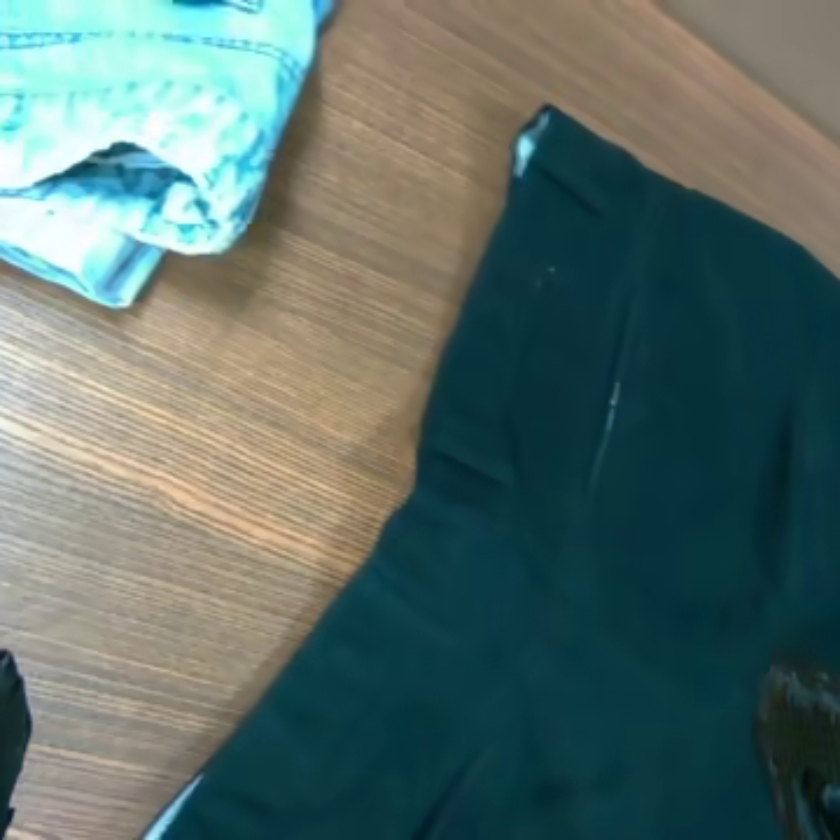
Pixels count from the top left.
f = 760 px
Operator: Which direction, up or down in its own view, must the hand go to point right at the blue garment seen at column 47, row 129? Answer in a sentence.
Robot: Per the wrist feed, pointing the jaws at the blue garment seen at column 47, row 129 needs a move up.
Operator: how far is the dark garment seen at column 731, row 488 away from the gripper tips
Reply in plain English.
Robot: Distance from the fingertips to the dark garment seen at column 731, row 488: 36.7 cm.
Operator: How far to go forward till I'm level with the blue garment seen at column 47, row 129? Answer in a sentence.
Robot: The axial distance from the jaws to the blue garment seen at column 47, row 129 is 21.0 cm.
Operator: Relative to the TCP, is the blue garment seen at column 47, row 129 off to the right? True or false?
Robot: false
